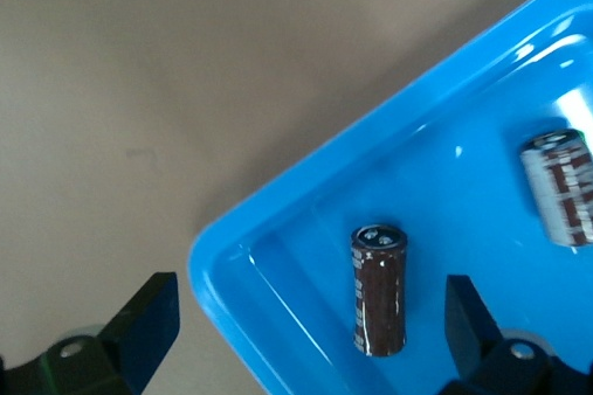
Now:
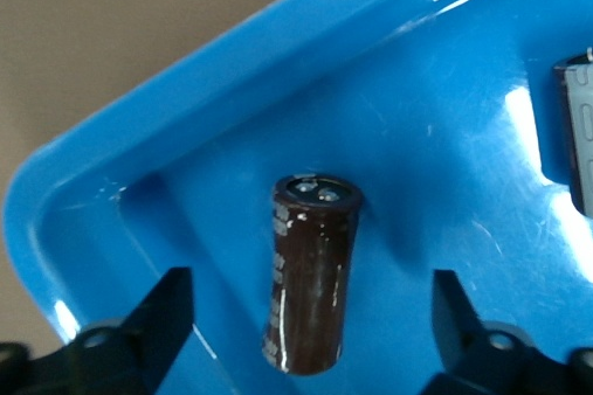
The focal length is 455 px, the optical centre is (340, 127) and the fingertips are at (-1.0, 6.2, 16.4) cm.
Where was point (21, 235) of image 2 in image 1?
[200, 280]
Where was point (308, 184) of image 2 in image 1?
[372, 233]
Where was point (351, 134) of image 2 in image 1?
[396, 196]
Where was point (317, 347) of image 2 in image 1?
[389, 338]
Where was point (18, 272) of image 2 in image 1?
[200, 303]
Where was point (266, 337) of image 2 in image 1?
[355, 333]
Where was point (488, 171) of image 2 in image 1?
[489, 214]
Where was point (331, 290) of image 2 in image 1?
[393, 300]
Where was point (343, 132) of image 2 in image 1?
[391, 194]
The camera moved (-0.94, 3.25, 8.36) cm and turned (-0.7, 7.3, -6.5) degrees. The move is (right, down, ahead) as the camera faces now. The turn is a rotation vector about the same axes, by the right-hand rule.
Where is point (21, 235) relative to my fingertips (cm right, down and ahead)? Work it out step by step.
In image 1: (200, 280)
Lens distortion: small
With the camera's turn undone = (200, 280) rotated by (0.7, -7.3, 6.5) degrees = (117, 261)
Disparity in x = 117 - 21 = 96 px
Pixels from centre = 117 - 340 = -223 px
Depth = (focal length * move right - pixels from centre * move ahead) / disparity = (455 * (-0.94) - (-223) * 8.36) / 96 = (-427.7 - (-1864.28)) / 96 = 1436.58 / 96 = 15.0 cm
Right of the camera: about -10.7 cm
Down from the camera: about 3.6 cm
From the fingertips = (right, down, depth) - fingertips = (-10.7, 3.6, 15.0) - (-1.0, 6.2, 16.4) = (-9.7, -2.6, -1.4) cm
If I closed now, would that point be between the fingertips? no
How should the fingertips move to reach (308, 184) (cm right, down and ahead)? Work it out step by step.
In image 1: (372, 233)
Lens distortion: small
With the camera's turn undone = (372, 233) rotated by (0.7, -7.3, 6.5) degrees = (302, 227)
Disparity in y = 227 - 184 = 43 px
Pixels from centre = 227 - 127 = 100 px
Depth = (focal length * move down - pixels from centre * move ahead) / disparity = (455 * 3.25 - 100 * 8.36) / 43 = (1478.75 - 836) / 43 = 642.75 / 43 = 14.9 cm
Right of the camera = (x - centre x) * depth / focal length = (308 - 340) * 14.9 / 455 = -1.0 cm
Down from the camera = (y - centre y) * depth / focal length = (184 - 127) * 14.9 / 455 = 1.9 cm
From the fingertips = (right, down, depth) - fingertips = (-1.0, 1.9, 14.9) - (-1.0, 6.2, 16.4) = (0.0, -4.3, -1.5) cm
If I closed now, would that point be between the fingertips? no
